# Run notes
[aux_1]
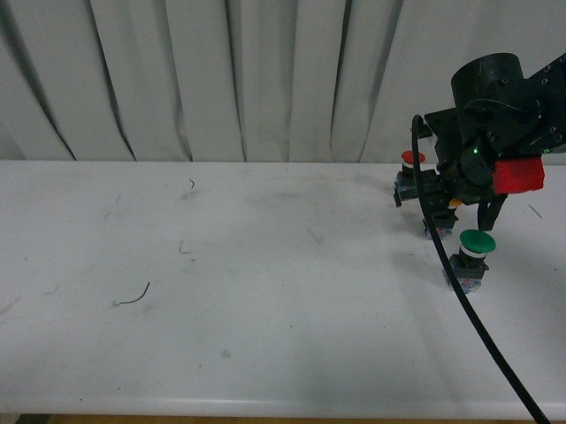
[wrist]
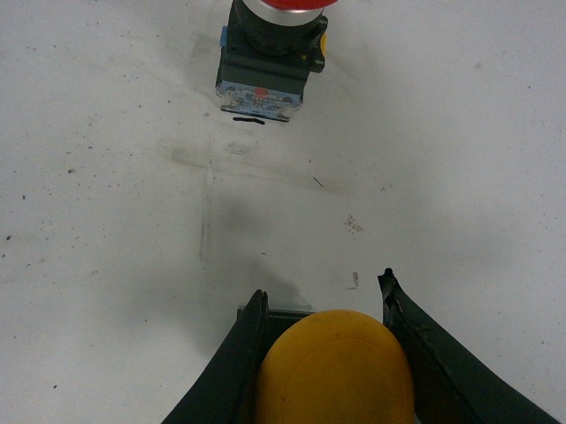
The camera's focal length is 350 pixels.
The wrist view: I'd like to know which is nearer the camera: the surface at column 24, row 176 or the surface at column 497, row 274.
The surface at column 24, row 176
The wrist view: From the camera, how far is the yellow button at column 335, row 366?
Around 7.1 cm
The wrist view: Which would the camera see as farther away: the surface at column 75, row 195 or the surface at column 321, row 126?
The surface at column 321, row 126
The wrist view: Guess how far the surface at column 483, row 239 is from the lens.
Around 17.5 cm
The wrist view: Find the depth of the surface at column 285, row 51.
Around 12.2 cm
